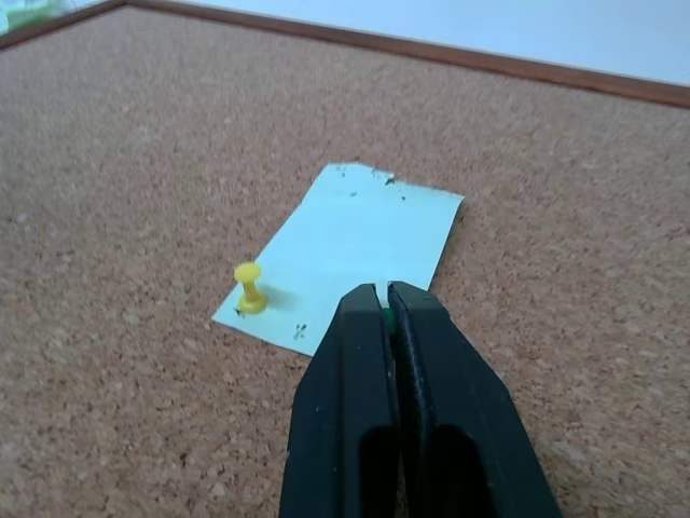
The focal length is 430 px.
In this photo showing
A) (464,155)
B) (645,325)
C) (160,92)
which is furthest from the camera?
(160,92)

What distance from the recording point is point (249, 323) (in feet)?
0.367

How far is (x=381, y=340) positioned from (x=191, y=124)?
0.152 metres

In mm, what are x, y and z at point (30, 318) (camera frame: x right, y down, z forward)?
(-85, 17, 116)

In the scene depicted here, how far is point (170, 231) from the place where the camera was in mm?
139

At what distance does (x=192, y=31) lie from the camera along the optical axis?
0.267 metres

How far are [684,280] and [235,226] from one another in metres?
0.133

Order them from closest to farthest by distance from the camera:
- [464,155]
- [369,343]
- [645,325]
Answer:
[369,343] < [645,325] < [464,155]

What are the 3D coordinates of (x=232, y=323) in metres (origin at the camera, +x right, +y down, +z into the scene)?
(-0.028, 0.017, 0.112)

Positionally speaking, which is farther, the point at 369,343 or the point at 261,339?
the point at 261,339

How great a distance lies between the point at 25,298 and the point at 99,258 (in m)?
0.022

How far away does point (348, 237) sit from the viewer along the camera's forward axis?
0.132 metres

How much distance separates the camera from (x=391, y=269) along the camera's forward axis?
0.395 ft

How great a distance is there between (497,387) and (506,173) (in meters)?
0.107

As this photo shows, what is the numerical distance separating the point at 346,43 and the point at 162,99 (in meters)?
0.108

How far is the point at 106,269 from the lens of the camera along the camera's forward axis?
5.04 inches

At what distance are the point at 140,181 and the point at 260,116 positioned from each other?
2.40 inches

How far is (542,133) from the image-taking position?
0.563 ft

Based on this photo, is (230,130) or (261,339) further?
(230,130)

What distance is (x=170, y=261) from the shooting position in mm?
129

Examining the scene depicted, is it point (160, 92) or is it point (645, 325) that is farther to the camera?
point (160, 92)

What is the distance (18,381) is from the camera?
0.340 feet

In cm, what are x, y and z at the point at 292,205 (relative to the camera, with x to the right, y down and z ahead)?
(-1.6, -1.8, 14.5)
